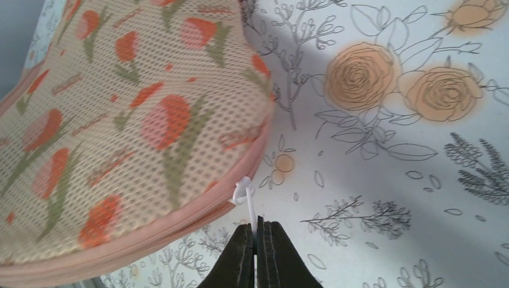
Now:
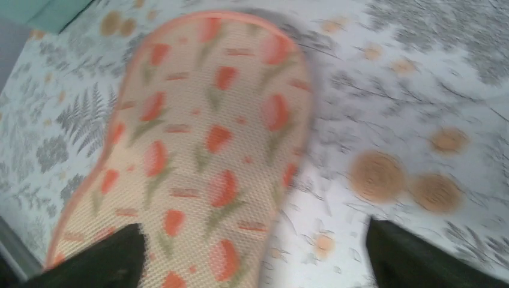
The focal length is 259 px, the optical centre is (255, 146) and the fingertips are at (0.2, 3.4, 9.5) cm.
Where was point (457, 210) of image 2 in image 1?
[470, 117]
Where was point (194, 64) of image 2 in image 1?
out of view
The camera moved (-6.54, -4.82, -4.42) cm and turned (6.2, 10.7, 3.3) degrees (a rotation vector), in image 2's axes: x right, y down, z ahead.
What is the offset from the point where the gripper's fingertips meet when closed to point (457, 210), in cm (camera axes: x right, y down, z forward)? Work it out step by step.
In image 1: (470, 117)
Lens distortion: small
Without the rotation = (470, 117) rotated by (-6.2, -10.7, -3.3) degrees = (396, 138)
Disparity in y = 138 - 210 = -72 px
Pixels from centre = 138 - 146 = -8 px
Depth = (focal length × move down - pixels from centre × move ahead) / disparity = (259 × (-4.82) - (-8) × (-4.42)) / (-72) = (-1248.38 - 35.36) / (-72) = -1283.74 / (-72) = 17.8 cm
Right of the camera ≈ 14.0 cm
Down from the camera ≈ 4.5 cm
From the fingertips = (right, down, depth) - fingertips = (14.0, 4.5, 17.8) - (0.2, 3.4, 9.5) = (13.8, 1.1, 8.3) cm
Between the fingers? no
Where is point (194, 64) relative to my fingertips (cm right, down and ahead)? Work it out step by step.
In image 1: out of view, so can't triangulate
Depth ≈ 22.4 cm
Right of the camera = (x - centre x) × depth / focal length = (194 - 255) × 22.4 / 259 = -5.3 cm
Down from the camera = (y - centre y) × depth / focal length = (64 - 146) × 22.4 / 259 = -7.1 cm
From the fingertips = (right, down, depth) - fingertips = (-5.3, -7.1, 22.4) - (0.2, 3.4, 9.5) = (-5.5, -10.5, 12.9) cm
Between the fingers? no
